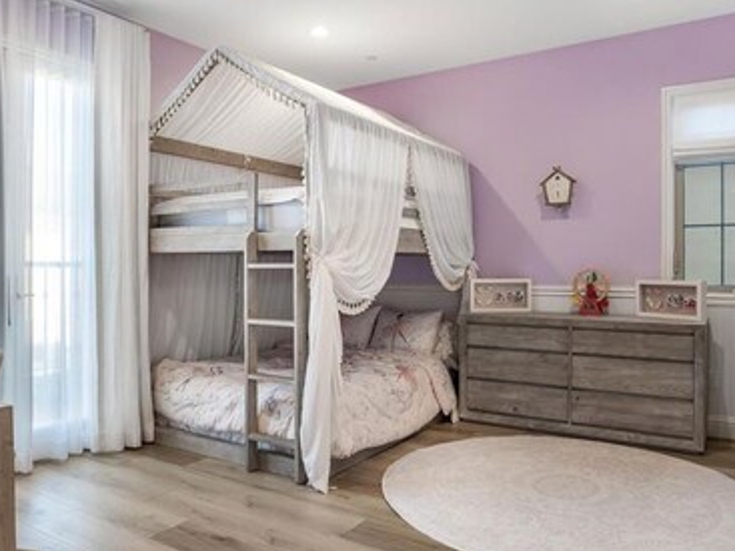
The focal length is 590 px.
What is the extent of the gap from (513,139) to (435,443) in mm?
2374

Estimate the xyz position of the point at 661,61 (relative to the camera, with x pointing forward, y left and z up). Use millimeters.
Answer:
(4038, -1994, 1455)

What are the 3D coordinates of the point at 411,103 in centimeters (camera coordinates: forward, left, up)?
(503, -37, 147)

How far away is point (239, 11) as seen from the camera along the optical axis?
3.68 m

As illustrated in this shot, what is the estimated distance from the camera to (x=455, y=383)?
450 centimetres

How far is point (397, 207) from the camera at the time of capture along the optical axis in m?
3.67

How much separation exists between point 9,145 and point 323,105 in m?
1.67

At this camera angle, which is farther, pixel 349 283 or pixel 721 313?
pixel 721 313

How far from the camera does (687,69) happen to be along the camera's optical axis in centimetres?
396

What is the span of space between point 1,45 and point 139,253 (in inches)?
52.0

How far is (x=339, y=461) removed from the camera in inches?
126

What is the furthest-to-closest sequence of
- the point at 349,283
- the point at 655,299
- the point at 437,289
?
the point at 437,289
the point at 655,299
the point at 349,283

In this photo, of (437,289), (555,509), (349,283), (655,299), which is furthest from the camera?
(437,289)

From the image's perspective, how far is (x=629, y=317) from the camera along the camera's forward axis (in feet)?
12.8

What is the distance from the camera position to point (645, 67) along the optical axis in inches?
161

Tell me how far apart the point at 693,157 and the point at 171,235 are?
11.3 ft

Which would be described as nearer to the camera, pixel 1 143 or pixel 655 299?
pixel 1 143

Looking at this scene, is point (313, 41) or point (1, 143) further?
point (313, 41)

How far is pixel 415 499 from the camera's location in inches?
111

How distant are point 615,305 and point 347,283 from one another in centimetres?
210

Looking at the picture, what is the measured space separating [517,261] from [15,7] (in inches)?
142

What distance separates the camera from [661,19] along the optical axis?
3.88m

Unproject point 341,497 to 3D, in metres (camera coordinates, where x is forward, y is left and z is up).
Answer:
(2.87, 0.13, -1.07)
